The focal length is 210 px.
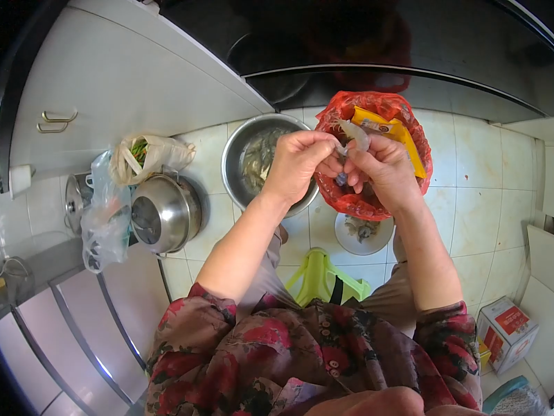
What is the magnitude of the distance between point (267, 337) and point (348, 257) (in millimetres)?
578

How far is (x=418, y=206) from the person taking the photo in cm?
22.6

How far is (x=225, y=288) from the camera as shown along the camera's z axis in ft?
1.01

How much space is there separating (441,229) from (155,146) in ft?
3.55

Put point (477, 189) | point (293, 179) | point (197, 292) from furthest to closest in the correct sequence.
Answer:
1. point (477, 189)
2. point (197, 292)
3. point (293, 179)

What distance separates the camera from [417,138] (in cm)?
38.3

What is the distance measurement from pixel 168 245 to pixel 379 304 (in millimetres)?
671

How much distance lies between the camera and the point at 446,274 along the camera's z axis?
0.738ft

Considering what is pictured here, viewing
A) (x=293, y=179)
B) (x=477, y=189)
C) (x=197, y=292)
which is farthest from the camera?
(x=477, y=189)

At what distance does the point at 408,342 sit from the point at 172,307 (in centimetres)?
33.5

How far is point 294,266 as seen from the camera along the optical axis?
783mm

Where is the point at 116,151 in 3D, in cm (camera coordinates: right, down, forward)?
(-57.1, -20.3, 57.6)

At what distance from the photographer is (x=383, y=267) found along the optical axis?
72.8 centimetres

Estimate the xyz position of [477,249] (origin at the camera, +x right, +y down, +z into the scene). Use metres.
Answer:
(0.852, 0.172, 0.597)

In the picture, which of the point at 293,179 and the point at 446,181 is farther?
the point at 446,181

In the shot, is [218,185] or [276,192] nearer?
[276,192]

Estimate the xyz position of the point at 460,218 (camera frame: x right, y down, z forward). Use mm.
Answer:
(716, 35, 605)

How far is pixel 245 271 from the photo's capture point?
324 mm

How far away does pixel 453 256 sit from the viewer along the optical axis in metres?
0.63

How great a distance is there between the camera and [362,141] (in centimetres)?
24.3

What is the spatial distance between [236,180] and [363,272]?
0.58 meters

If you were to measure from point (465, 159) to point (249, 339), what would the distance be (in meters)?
0.90

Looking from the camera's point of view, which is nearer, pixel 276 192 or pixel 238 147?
pixel 276 192
